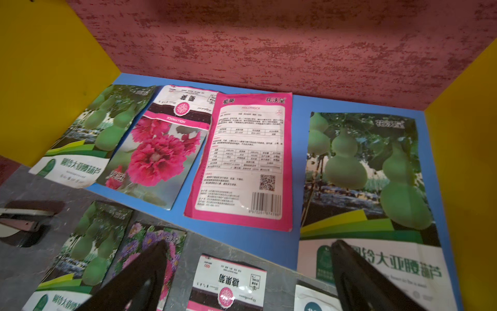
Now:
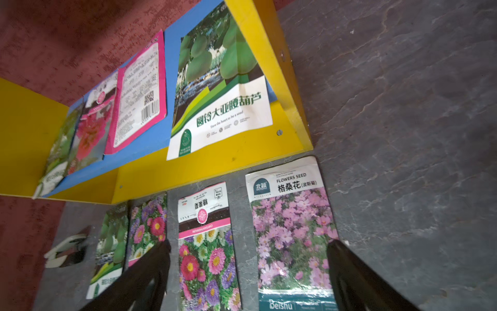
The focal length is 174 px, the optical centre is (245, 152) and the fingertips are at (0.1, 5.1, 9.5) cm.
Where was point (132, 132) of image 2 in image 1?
[233, 211]
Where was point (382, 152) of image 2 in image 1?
out of view
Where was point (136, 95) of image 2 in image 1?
[244, 158]
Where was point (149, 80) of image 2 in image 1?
[268, 154]
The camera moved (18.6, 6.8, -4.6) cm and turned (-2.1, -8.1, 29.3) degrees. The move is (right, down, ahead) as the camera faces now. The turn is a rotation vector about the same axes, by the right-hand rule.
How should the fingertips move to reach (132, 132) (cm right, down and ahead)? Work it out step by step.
Match in image 1: (233, 211)
Lens distortion: small
Corrected for the turn = (233, 211) rotated by (2.1, 8.1, -29.3) degrees = (285, 197)
Parallax in x = 285 - 132 = 153 px
Pixels from centre = 285 - 245 = 40 px
Depth = (focal length * move right - pixels from centre * move ahead) / parallax = (174 * 18.6 - 40 * (-4.6)) / 153 = (3236.4 - (-184)) / 153 = 3420.4 / 153 = 22.4 cm
Right of the camera ~ -14.4 cm
Down from the camera ~ -2.4 cm
From the fingertips = (right, down, depth) - fingertips = (-14.4, -2.4, 22.4) - (0.1, 5.1, 9.5) = (-14.5, -7.5, 12.9) cm
If I closed now, would that point be between the fingertips? no
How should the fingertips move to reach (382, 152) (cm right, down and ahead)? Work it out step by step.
Match in image 1: out of view, so can't triangulate
Depth ~ 21.4 cm
Right of the camera = (x - centre x) * depth / focal length = (382 - 245) * 21.4 / 174 = 16.8 cm
Down from the camera = (y - centre y) * depth / focal length = (152 - 152) * 21.4 / 174 = 0.0 cm
From the fingertips = (right, down, depth) - fingertips = (16.8, 0.0, 21.4) - (0.1, 5.1, 9.5) = (16.7, -5.1, 11.9) cm
If I closed now, would that point be between the fingertips? no
